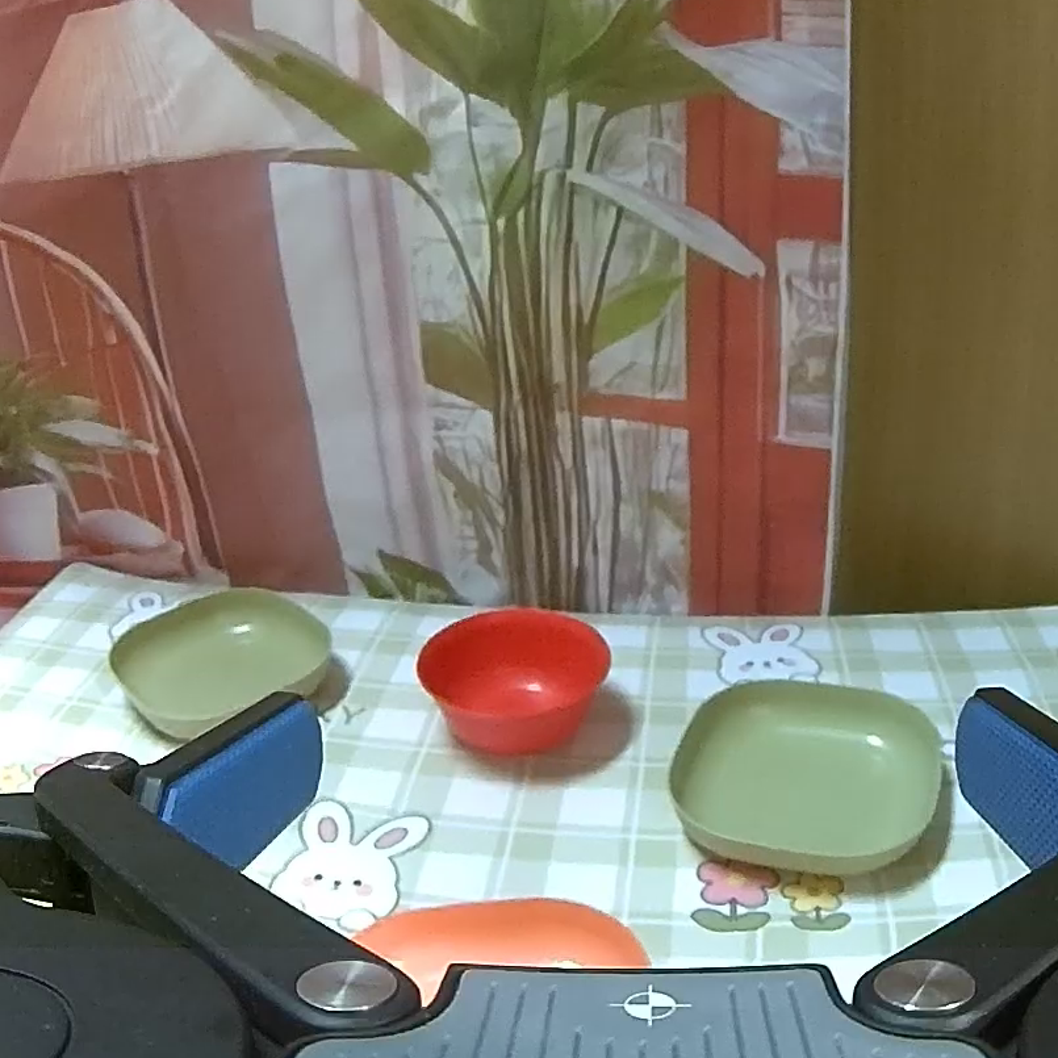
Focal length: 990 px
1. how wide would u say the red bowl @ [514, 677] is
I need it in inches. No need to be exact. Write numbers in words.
four inches
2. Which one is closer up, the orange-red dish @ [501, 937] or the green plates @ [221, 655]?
the orange-red dish
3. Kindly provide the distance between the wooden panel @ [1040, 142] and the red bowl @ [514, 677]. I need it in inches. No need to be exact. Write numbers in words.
twenty inches
